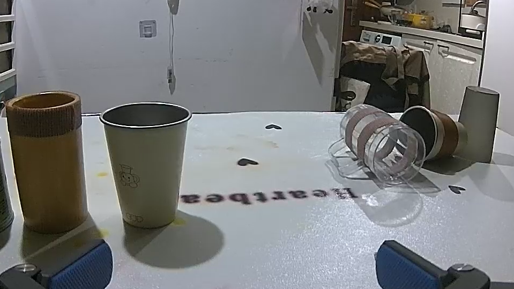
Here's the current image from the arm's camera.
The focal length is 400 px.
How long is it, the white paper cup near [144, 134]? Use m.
0.113 metres
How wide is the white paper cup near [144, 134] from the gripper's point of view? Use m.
0.063 metres
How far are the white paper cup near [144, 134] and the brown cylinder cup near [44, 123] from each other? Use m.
0.084 metres
